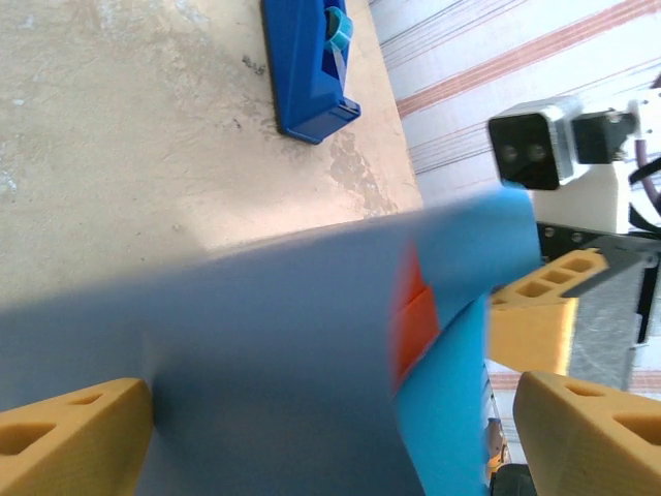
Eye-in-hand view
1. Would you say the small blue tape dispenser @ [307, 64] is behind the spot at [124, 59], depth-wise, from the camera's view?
Yes
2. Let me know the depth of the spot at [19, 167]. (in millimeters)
215 millimeters.
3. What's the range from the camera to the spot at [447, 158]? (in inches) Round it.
27 inches or so.
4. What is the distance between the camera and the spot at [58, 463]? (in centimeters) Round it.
I'd say 6 centimeters.
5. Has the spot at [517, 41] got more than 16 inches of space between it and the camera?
Yes
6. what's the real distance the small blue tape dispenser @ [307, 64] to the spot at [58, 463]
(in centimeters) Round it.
Somewhere around 37 centimeters.
